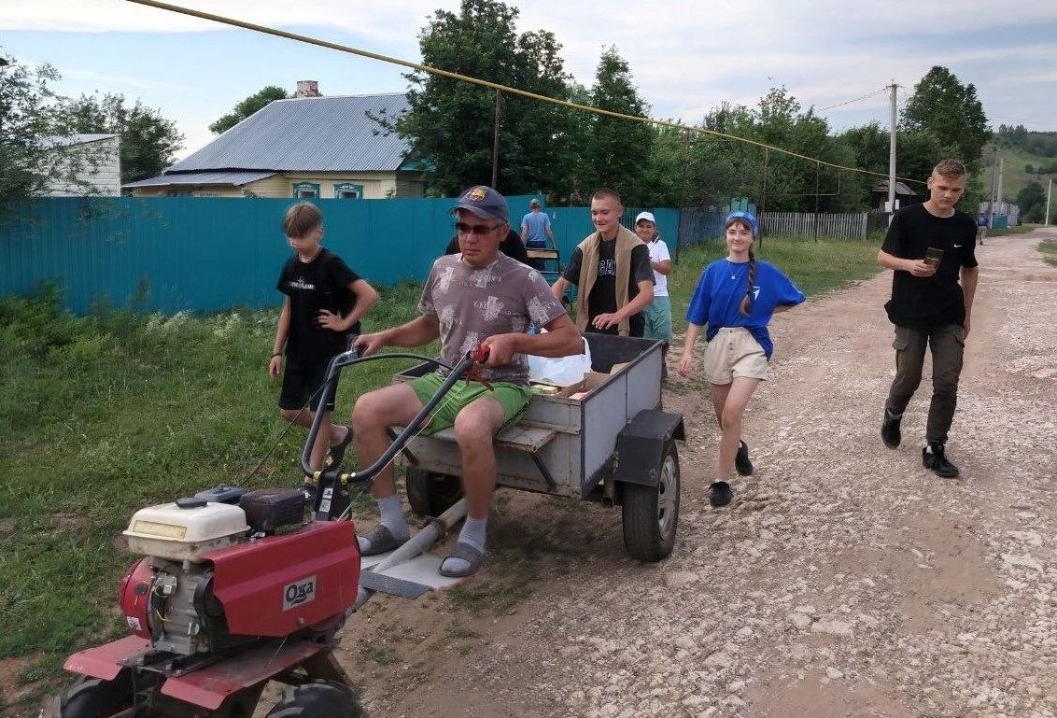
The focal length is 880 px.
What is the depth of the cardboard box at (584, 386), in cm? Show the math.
Opposite edges: (562, 396), (609, 373)
Real size ~ 32.6 cm
Size in the image = sqrt((609 - 562)**2 + (396 - 373)**2) = 52 px
Distance from the camera = focal length * real size / size in the image = 880 * 32.6 / 52 = 551.7 cm
